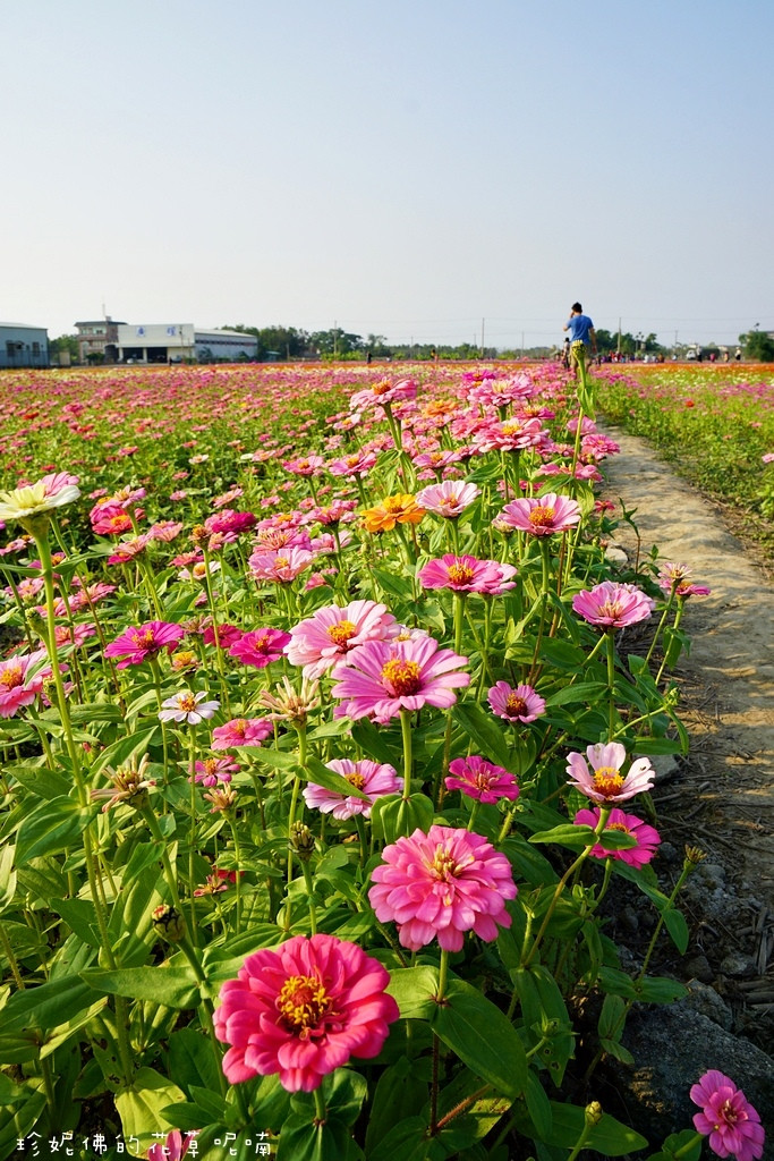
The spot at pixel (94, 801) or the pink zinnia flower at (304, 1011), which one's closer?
the pink zinnia flower at (304, 1011)
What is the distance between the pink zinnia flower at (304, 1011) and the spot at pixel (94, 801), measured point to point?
approximately 6.9 inches
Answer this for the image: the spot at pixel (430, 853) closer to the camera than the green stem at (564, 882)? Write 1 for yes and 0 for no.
1
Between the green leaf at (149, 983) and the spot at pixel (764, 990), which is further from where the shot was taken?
the spot at pixel (764, 990)
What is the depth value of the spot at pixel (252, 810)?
approximately 28.9 inches
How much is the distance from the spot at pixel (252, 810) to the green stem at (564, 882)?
approximately 12.2 inches
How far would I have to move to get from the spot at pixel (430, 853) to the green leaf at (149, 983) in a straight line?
approximately 7.3 inches
